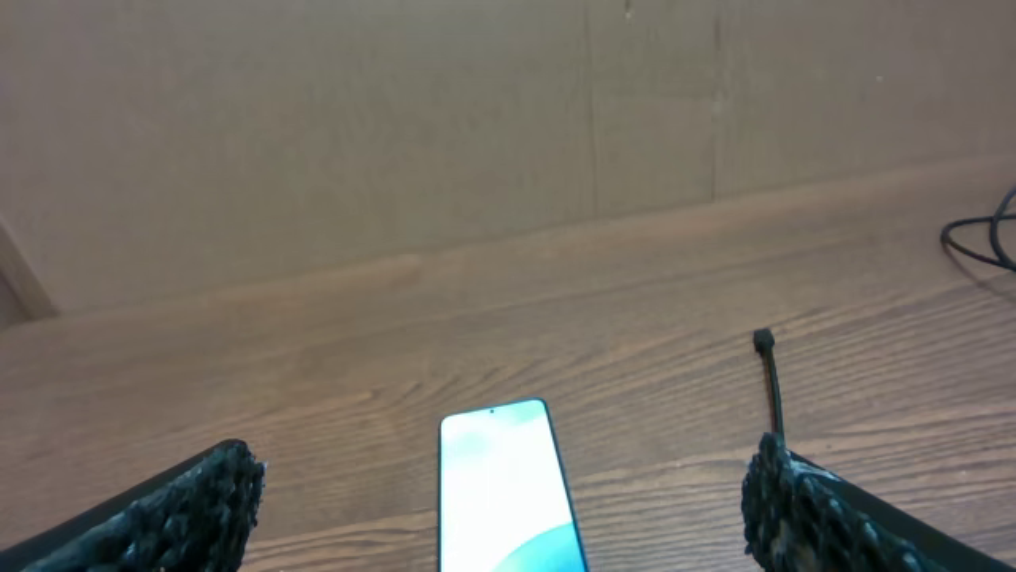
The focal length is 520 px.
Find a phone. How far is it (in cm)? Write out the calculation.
Position in the image: (505, 517)
Endpoints: (440, 485), (565, 485)
Span in pixels = 565 − 440 = 125 px
Physical span ≈ 7.4 cm
Distance = focal length × physical span / span in pixels = 520 × 7.4 / 125 = 30.8 cm
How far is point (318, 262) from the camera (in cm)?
62.9
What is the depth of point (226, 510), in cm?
8.6
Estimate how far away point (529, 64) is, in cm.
55.4
